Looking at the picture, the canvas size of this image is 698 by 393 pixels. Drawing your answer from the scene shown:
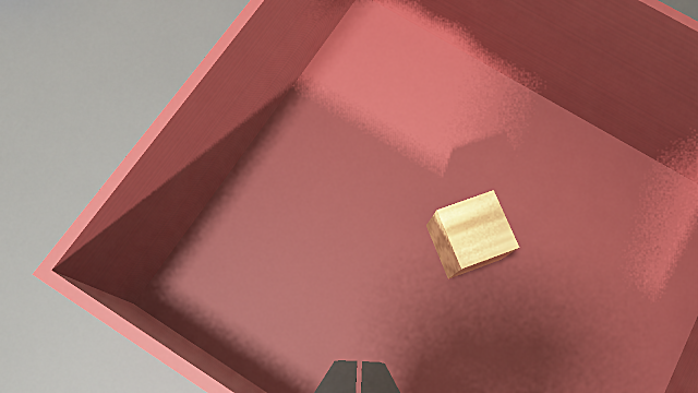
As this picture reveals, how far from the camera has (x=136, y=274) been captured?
241 millimetres

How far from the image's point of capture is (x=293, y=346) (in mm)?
254

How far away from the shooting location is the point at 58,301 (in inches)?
10.14

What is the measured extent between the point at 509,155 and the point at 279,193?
0.358 feet

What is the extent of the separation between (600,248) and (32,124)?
0.27 m

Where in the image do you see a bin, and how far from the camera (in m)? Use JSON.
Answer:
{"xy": [353, 177], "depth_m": 0.277}

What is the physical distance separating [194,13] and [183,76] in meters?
0.04

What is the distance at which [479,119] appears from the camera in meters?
0.29

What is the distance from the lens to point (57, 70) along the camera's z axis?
0.29 m

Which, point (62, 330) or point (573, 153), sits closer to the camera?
point (62, 330)

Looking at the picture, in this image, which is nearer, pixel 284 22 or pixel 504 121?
pixel 284 22

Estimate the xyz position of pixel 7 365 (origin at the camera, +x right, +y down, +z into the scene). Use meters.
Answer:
(-0.141, 0.070, 0.249)

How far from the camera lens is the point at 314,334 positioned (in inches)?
10.07

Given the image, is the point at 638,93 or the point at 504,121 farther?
the point at 504,121

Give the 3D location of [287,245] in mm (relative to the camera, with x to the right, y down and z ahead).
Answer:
(-27, 21, 266)

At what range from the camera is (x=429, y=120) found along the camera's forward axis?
287mm

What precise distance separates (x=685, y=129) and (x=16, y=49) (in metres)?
0.31

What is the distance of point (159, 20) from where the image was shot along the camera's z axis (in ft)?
0.98

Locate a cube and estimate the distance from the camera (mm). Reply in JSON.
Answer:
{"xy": [471, 234], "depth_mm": 245}
